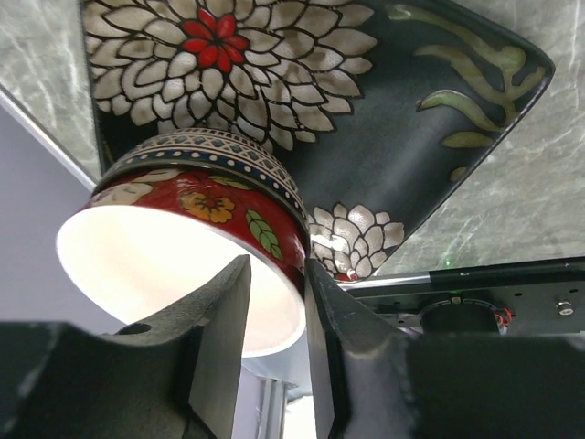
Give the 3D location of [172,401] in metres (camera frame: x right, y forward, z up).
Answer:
(-0.020, 0.059, -0.030)

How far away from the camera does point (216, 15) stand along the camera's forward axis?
0.500 feet

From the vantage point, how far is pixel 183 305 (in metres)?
0.091

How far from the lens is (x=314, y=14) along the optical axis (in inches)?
5.78

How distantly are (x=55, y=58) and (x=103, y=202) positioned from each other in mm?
113

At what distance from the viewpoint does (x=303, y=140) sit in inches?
7.99

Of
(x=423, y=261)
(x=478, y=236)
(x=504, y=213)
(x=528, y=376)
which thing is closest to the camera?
(x=528, y=376)

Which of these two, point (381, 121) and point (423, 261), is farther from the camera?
point (423, 261)

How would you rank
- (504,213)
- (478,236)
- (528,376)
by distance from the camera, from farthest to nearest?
1. (478,236)
2. (504,213)
3. (528,376)

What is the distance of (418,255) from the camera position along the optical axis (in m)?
0.291

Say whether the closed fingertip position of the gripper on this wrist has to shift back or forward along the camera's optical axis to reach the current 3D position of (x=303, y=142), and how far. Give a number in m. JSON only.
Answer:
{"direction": "forward", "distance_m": 0.055}

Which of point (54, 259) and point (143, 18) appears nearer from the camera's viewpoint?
point (143, 18)

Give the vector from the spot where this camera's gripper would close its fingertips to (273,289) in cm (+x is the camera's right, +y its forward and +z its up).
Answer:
(-0.3, 3.4, -1.7)

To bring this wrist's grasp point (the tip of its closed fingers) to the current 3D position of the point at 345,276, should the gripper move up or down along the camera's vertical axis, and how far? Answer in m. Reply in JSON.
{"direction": "down", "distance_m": 0.024}

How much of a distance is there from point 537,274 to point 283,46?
0.276m

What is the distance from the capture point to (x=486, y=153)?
175mm

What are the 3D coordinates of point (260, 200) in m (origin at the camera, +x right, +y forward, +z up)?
(-0.013, 0.147, 0.009)

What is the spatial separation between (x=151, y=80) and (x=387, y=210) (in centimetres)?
15.4

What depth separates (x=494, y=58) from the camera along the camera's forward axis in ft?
0.477

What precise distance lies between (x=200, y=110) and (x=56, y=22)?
78 millimetres

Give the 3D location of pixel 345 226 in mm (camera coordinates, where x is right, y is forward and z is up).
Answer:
(38, 251, -3)

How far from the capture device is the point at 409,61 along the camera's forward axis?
15.8 cm

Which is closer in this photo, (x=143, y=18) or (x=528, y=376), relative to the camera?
(x=528, y=376)

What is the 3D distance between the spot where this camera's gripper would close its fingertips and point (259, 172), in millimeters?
40

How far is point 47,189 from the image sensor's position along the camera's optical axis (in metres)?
0.275

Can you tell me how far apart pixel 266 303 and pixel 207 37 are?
131 millimetres

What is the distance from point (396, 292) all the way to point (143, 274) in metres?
0.222
